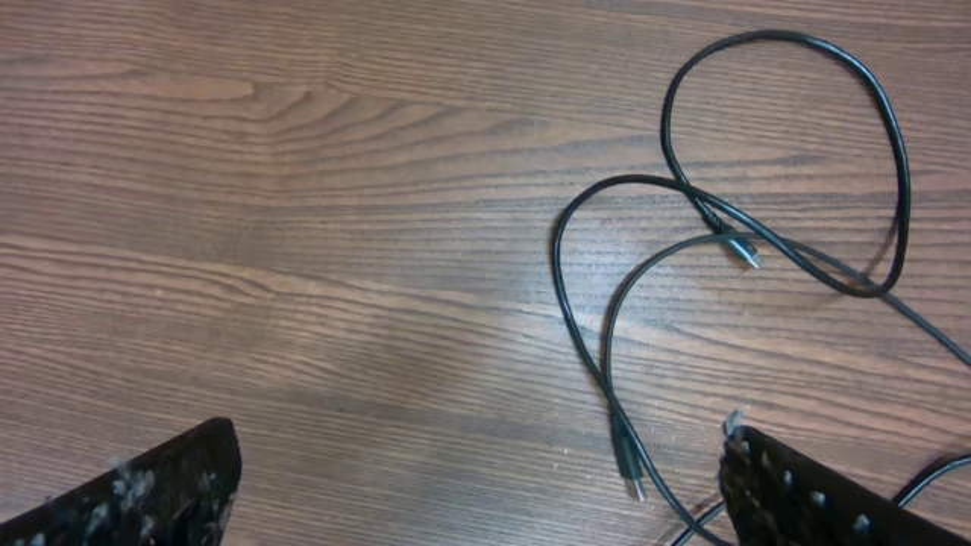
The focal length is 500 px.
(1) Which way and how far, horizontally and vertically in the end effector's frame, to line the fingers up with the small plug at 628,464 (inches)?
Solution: The gripper should go 3.3 inches right and 6.2 inches down.
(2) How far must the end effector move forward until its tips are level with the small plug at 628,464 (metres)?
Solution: I'd say 0.141 metres.
